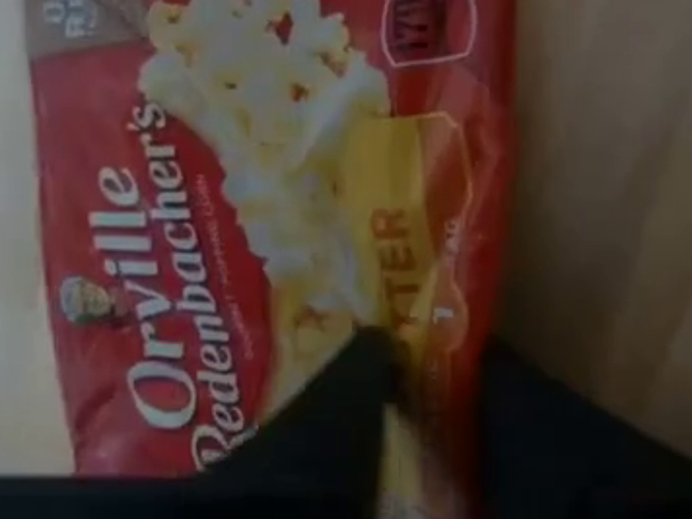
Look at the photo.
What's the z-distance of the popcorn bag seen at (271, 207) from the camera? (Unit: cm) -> About 11.3 cm
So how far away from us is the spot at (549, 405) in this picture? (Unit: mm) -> About 75 mm
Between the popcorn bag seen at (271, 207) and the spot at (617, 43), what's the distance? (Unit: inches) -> About 2.4 in
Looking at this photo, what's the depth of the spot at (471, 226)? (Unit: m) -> About 0.094 m
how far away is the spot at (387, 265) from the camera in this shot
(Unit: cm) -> About 10.3 cm
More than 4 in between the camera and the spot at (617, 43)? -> No
